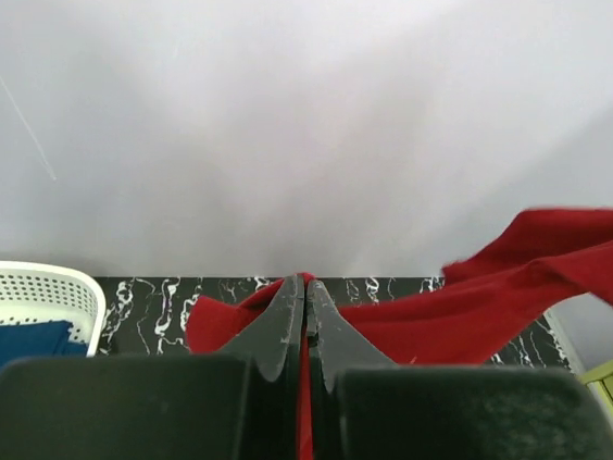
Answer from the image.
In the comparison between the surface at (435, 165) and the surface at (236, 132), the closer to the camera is the surface at (236, 132).
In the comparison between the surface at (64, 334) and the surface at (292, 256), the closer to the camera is the surface at (64, 334).
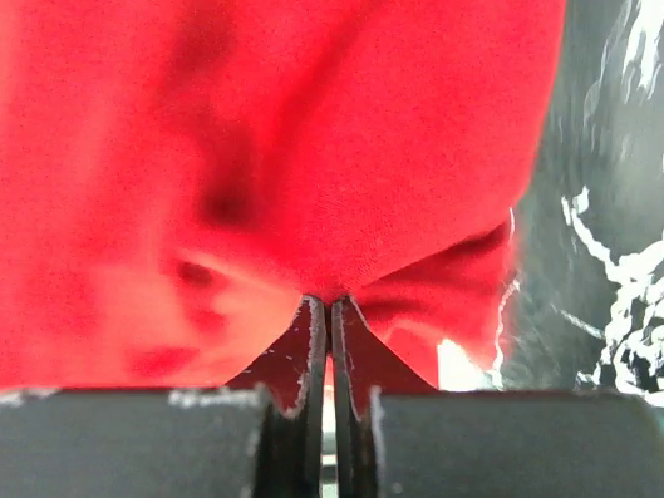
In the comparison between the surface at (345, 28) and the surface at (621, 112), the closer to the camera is the surface at (345, 28).
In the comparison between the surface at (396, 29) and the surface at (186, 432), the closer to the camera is the surface at (186, 432).
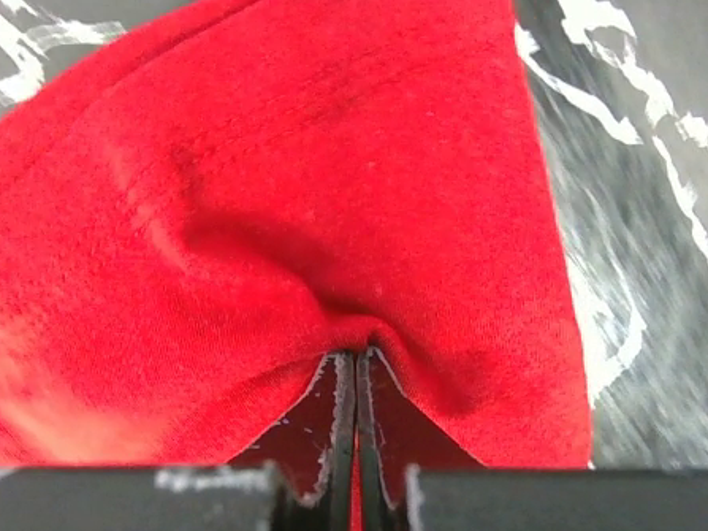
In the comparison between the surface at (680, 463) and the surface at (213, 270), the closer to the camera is the surface at (213, 270).
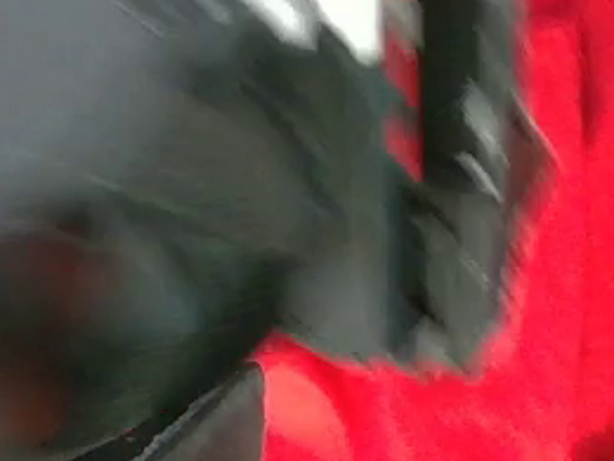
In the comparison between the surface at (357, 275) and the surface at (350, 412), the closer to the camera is the surface at (357, 275).
